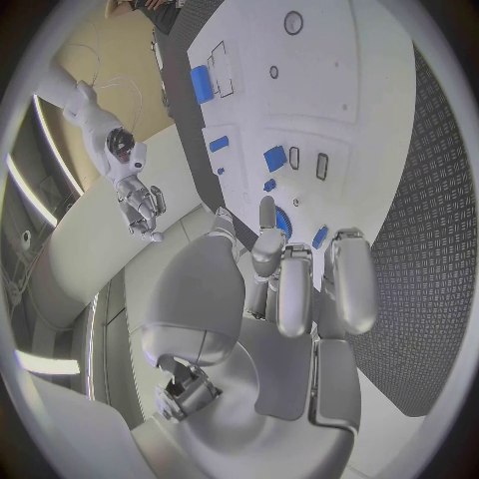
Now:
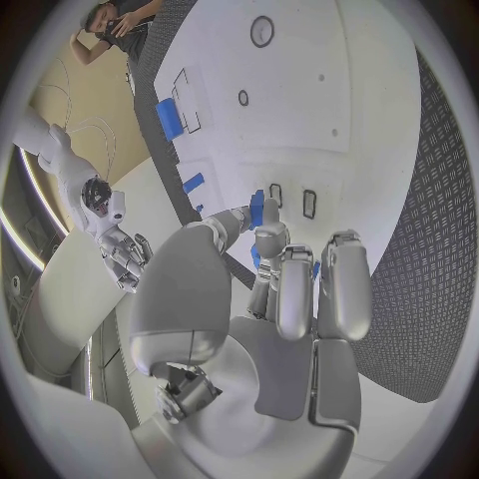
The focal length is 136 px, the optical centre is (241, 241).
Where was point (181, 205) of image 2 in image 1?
[200, 170]
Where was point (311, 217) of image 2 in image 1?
[323, 178]
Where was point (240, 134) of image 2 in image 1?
[268, 102]
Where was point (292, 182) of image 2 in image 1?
[309, 146]
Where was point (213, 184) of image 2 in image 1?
[237, 146]
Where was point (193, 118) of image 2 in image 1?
[226, 84]
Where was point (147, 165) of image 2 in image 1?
[169, 131]
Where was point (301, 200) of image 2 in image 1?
[316, 162]
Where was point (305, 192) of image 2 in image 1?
[319, 155]
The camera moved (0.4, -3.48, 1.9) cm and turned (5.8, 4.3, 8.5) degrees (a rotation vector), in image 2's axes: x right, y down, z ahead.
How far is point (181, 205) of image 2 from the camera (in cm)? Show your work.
Match in image 1: (200, 170)
Lens distortion: too large to triangulate
Depth by eye ≈ 48.2 cm
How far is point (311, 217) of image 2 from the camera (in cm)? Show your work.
Match in image 1: (323, 178)
Lens distortion: too large to triangulate
Depth by eye ≈ 11.9 cm
